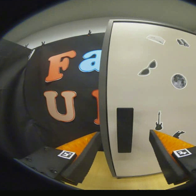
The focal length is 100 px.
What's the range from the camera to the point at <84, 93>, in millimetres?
The camera is 814 millimetres from the point at <84, 93>.

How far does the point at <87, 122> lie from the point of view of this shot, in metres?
I'd say 0.816 metres.

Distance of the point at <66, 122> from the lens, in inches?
It's about 33.9 inches away.

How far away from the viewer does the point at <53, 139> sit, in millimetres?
I'd estimate 911 millimetres.

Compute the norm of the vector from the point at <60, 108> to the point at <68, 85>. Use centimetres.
24.0 centimetres or so.

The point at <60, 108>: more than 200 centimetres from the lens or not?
no

